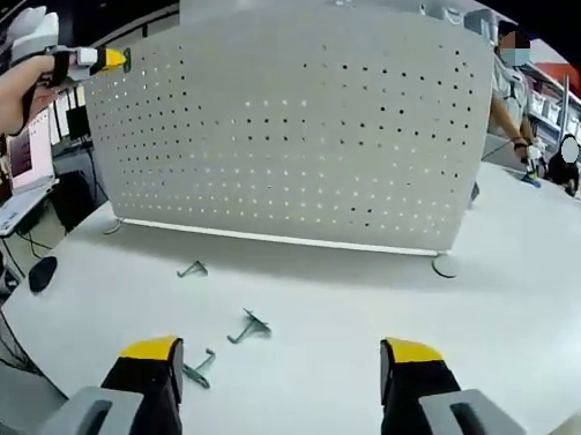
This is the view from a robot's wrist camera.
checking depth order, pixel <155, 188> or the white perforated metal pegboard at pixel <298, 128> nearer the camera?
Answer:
the white perforated metal pegboard at pixel <298, 128>
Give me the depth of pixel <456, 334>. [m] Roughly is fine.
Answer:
about 0.24 m
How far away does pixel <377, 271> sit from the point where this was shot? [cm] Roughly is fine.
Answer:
about 35 cm
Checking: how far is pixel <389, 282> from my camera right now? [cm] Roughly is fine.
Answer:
about 33 cm
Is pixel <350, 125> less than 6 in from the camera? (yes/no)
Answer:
no
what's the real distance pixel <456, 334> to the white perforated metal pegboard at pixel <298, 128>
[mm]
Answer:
about 354 mm
